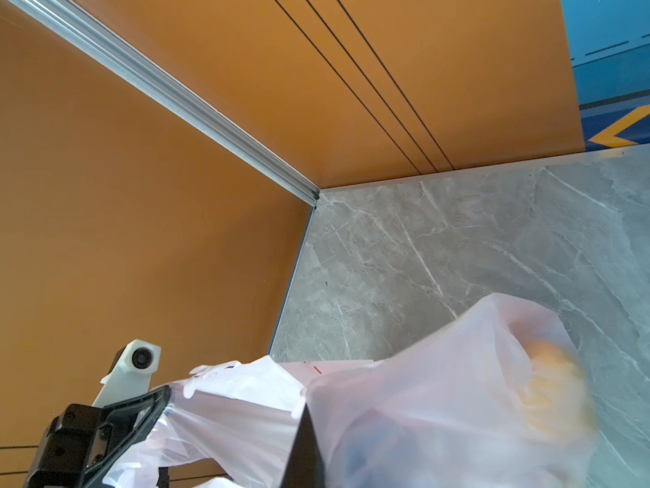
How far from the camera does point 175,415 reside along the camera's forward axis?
245 millimetres

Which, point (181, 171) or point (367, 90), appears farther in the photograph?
point (181, 171)

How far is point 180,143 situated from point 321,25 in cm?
40.5

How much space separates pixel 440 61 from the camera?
396mm

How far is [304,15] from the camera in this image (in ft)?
1.306

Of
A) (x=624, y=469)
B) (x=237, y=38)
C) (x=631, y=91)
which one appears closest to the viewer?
(x=624, y=469)

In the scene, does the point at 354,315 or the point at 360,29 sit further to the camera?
the point at 354,315

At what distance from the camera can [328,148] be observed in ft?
2.219

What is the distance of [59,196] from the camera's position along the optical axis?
530 mm

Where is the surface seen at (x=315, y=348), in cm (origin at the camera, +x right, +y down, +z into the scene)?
(-1.9, 21.0, 66.3)

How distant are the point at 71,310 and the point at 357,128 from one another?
0.596 metres

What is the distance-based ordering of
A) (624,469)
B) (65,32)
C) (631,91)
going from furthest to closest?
(65,32)
(631,91)
(624,469)

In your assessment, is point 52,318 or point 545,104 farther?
point 52,318

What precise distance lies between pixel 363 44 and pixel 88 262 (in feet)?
1.890

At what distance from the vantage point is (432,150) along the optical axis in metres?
0.570

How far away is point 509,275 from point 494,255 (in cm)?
3.7

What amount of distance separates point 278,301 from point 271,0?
0.623 meters

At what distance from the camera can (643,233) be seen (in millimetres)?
361

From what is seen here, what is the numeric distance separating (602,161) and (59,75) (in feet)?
2.848

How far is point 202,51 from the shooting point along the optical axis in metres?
0.515

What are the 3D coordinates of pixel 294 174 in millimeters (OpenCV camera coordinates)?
(-82, -177, 824)

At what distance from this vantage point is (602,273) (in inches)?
14.79

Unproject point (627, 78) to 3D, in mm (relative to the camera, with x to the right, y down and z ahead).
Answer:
(353, -180, 340)
